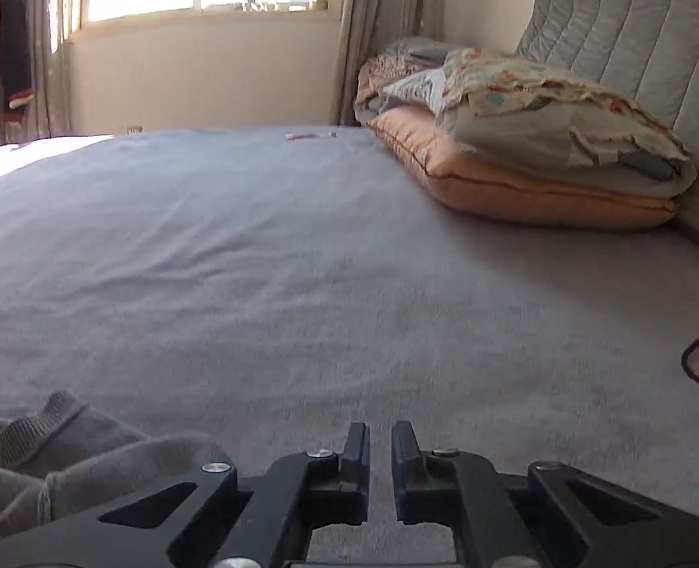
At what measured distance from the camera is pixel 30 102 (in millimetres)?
1955

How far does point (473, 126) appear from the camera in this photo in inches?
21.68

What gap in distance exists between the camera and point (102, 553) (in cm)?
5.6

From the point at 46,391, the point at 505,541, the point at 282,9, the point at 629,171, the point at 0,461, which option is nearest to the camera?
the point at 505,541

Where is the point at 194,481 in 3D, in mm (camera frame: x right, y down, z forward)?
(-31, 38, 84)

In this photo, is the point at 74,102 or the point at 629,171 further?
the point at 74,102

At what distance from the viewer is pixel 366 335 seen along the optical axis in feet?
1.21

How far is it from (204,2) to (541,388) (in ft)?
8.61

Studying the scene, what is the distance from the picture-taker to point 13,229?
23.52 inches

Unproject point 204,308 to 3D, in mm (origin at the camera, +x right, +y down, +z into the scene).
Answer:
(-128, 20, 403)

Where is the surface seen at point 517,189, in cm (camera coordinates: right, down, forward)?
(21.4, -12.5, 57.8)

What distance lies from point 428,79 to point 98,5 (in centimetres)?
236.4

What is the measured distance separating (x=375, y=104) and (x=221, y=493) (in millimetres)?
1965

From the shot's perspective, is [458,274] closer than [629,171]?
Yes

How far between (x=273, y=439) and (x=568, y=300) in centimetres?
32.1

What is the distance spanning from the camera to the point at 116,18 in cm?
204.8

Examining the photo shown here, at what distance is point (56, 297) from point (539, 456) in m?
0.46

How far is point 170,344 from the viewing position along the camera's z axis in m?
0.35

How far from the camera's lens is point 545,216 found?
1.976 ft

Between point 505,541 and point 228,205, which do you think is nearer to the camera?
point 505,541

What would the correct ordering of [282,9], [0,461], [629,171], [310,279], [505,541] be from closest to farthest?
1. [505,541]
2. [0,461]
3. [310,279]
4. [629,171]
5. [282,9]

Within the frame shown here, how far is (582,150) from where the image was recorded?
1.791 ft

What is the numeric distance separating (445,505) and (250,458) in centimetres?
19.1
